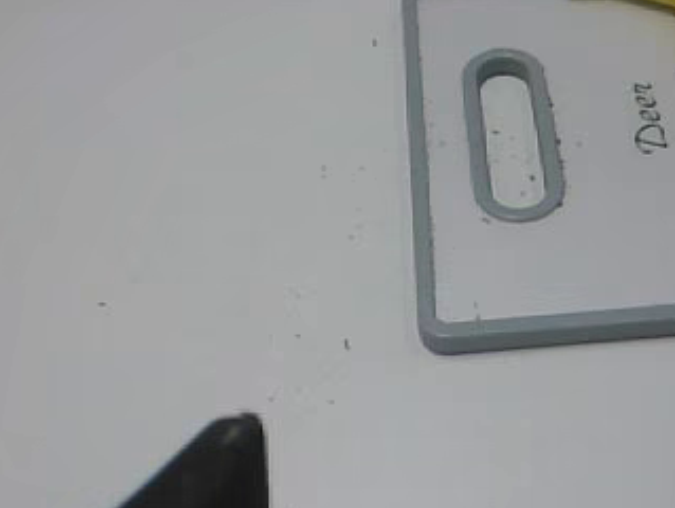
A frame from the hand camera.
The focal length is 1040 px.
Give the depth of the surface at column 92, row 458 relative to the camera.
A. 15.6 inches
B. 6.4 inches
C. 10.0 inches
A

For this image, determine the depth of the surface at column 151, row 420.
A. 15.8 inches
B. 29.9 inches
A

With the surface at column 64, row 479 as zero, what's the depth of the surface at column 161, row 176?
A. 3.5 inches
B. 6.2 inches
A

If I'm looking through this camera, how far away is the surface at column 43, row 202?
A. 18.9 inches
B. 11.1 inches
A

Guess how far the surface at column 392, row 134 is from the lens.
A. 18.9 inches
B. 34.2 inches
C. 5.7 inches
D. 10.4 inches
A

